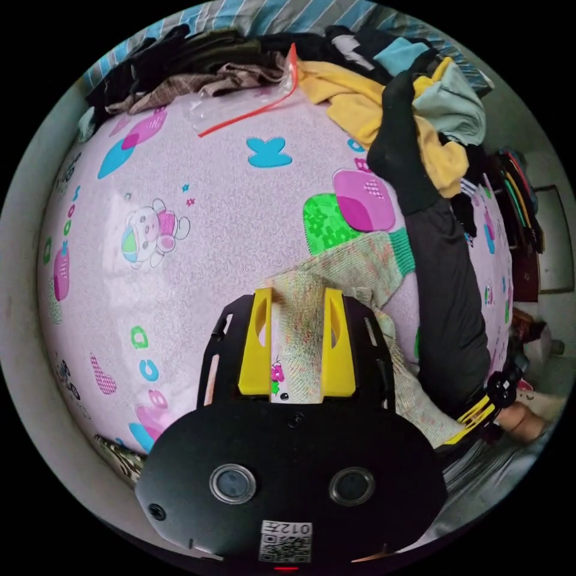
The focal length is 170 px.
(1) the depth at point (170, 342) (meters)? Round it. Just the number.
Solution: 0.22
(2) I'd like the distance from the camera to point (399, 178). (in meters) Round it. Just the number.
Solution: 0.24
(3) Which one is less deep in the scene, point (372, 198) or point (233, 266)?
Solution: point (233, 266)
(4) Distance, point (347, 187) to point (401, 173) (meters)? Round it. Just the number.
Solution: 0.11
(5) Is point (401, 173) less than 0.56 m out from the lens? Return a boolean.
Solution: True
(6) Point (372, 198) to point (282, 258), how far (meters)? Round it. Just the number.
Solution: 0.22
